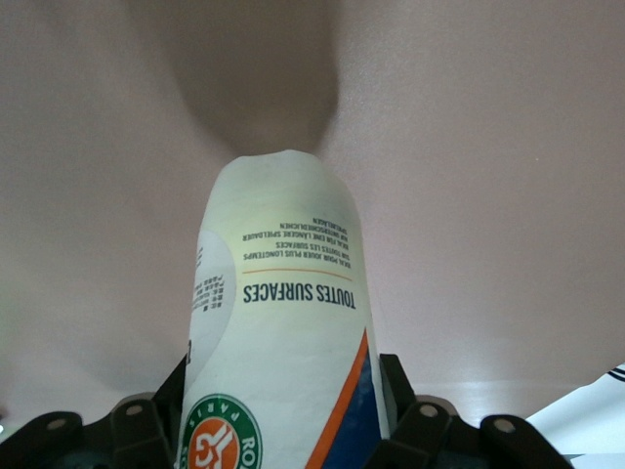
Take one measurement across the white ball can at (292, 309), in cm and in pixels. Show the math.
Actual size ≈ 6.3 cm
Endpoints: (192, 309), (369, 309)
Size in the image = 369 - 192 = 177 px
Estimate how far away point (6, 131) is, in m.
0.20
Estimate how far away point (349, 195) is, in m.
0.17
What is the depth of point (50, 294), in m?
0.33
